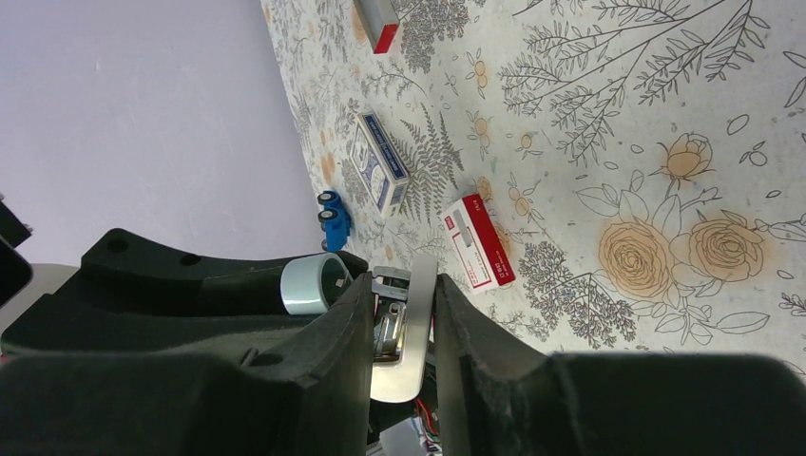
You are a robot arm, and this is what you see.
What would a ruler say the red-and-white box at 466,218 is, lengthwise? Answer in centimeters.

Roughly 6.7 cm.

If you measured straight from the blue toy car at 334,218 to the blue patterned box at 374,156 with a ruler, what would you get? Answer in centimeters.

Straight line: 18.2 cm.

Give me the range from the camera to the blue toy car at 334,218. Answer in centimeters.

It's about 56.1 cm away.

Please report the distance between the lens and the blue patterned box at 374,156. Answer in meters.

The depth is 0.401 m.

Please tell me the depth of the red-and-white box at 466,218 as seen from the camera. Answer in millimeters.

It's roughly 294 mm from the lens.

